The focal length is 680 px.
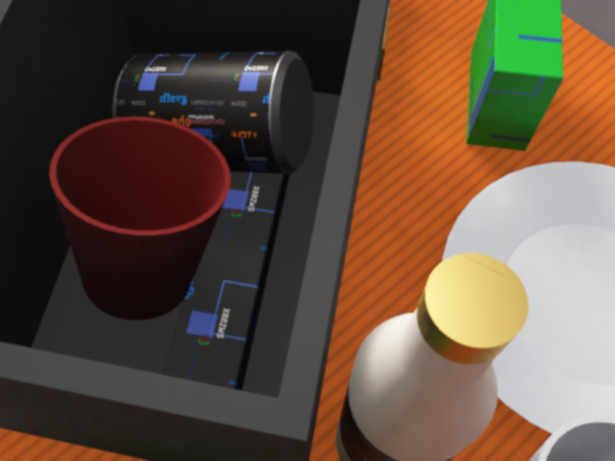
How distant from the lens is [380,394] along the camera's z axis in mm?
265

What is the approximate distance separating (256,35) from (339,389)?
0.250m

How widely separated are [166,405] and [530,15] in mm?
353

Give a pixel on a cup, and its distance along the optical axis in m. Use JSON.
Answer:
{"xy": [138, 196], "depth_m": 0.405}

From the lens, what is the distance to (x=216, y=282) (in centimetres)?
41.3

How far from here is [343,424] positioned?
1.134ft

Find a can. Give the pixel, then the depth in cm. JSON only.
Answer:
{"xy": [227, 103], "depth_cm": 38.9}

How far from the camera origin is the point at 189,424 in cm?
26.3

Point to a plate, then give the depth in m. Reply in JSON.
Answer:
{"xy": [586, 293], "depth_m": 0.451}

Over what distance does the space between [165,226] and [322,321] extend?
182mm

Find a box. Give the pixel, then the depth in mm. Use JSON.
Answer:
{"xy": [513, 71], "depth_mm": 434}

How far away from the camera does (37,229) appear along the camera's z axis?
0.411m

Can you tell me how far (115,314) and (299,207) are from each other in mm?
155

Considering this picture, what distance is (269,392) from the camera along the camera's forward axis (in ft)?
1.373

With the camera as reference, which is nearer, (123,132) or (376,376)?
(376,376)

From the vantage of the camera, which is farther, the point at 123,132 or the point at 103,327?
the point at 103,327

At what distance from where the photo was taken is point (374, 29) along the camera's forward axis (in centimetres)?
33.3

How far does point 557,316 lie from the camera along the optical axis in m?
0.443

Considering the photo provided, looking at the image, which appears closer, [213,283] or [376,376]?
[376,376]

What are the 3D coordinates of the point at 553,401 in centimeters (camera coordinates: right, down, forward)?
(14.5, 10.1, 40.9)

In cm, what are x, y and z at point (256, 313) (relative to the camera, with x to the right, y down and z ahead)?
(-3.2, 5.2, 42.5)
